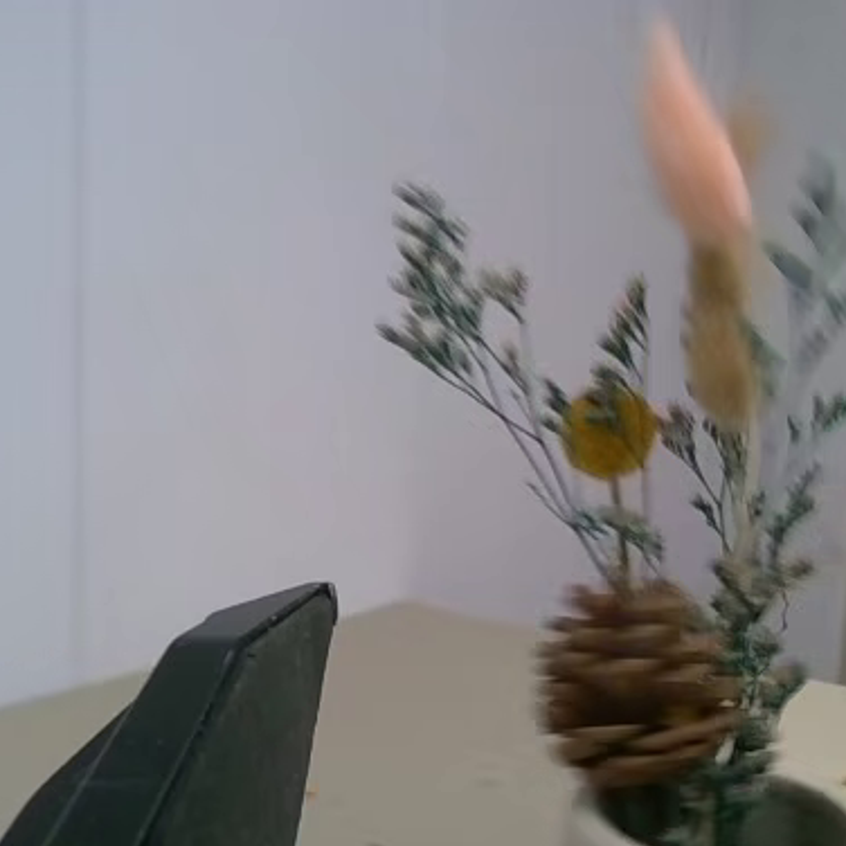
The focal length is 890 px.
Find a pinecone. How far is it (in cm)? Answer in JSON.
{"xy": [637, 696], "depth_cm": 15.9}
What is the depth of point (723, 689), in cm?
16.2
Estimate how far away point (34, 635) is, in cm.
56.6
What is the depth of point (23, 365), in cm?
53.9
